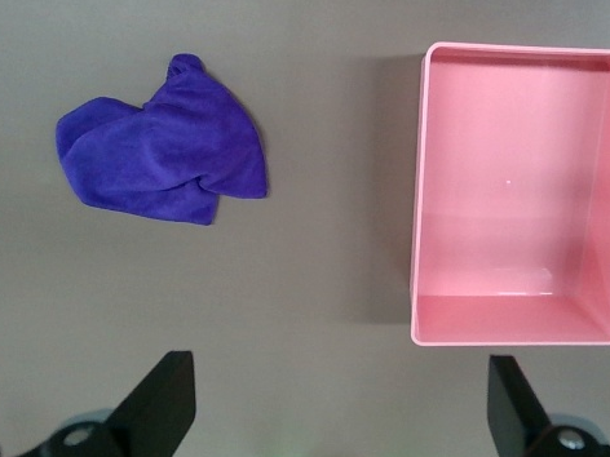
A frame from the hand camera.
Where does the empty pink bin at (418, 208) sit laterally compared with the fingertips? Tell me briefly.
Answer:
From here, 0.054 m right.
Along the approach axis, how far is the empty pink bin at (418, 208) ahead of the jaws? Tell me briefly.
Answer:
Around 0.351 m forward.
